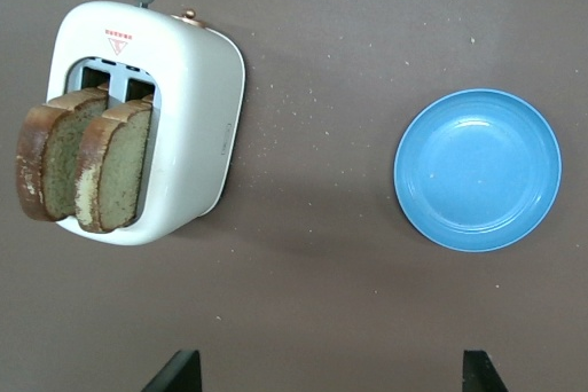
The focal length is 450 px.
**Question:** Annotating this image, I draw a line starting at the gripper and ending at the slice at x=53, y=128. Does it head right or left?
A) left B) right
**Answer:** A

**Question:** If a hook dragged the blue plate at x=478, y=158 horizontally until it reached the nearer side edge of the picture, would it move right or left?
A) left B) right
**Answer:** B

